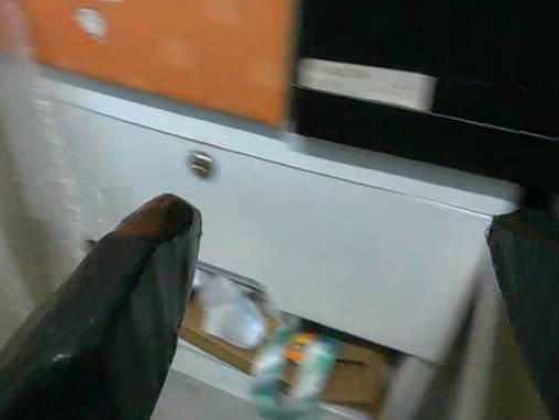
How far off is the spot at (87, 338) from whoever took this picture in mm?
58
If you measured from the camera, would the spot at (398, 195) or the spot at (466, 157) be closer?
spot at (466, 157)
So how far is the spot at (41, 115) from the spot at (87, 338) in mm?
365
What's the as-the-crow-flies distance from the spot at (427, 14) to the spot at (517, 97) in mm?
62
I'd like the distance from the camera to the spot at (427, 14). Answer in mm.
217
